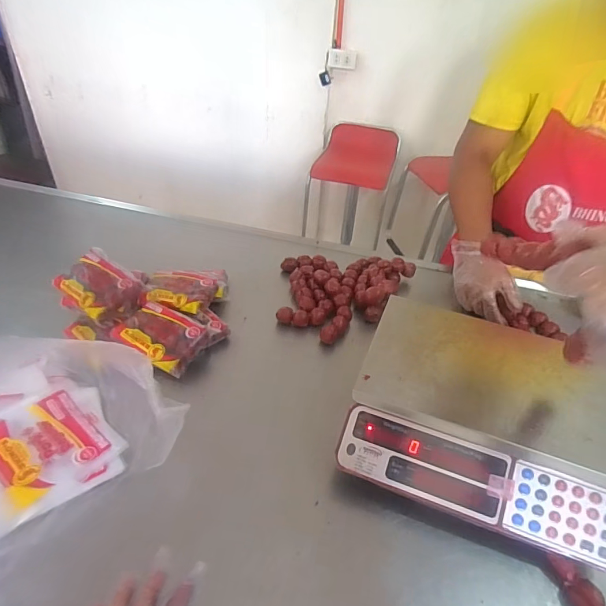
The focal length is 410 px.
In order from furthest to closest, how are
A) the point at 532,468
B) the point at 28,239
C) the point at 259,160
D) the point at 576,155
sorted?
the point at 259,160, the point at 28,239, the point at 576,155, the point at 532,468

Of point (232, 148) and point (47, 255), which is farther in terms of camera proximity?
point (232, 148)

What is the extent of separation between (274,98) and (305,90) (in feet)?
0.61

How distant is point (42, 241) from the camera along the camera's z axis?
1.65 meters

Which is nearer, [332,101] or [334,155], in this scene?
[334,155]

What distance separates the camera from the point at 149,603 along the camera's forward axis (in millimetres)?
430

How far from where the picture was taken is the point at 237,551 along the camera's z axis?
1.605ft

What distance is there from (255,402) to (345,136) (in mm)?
1465

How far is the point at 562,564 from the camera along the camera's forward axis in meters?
0.47

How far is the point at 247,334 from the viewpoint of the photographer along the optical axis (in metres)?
0.82

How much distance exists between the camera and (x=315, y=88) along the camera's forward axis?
2034mm

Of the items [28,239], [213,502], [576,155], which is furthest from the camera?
[28,239]

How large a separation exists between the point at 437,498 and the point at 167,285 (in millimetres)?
581

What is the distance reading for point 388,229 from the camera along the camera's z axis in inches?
83.70

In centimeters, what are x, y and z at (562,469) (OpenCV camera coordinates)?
(31.8, 20.4, 48.7)

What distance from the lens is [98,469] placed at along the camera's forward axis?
538 millimetres

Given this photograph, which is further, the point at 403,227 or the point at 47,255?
the point at 403,227

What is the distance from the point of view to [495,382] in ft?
1.90

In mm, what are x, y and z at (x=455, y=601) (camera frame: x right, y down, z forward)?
(175, 341, 456)

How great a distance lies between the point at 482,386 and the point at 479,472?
4.76 inches

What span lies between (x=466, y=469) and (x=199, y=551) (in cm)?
34.2

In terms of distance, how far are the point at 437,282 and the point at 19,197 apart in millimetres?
1503

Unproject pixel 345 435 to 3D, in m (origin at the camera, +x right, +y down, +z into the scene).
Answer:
(0.057, 0.178, 0.544)
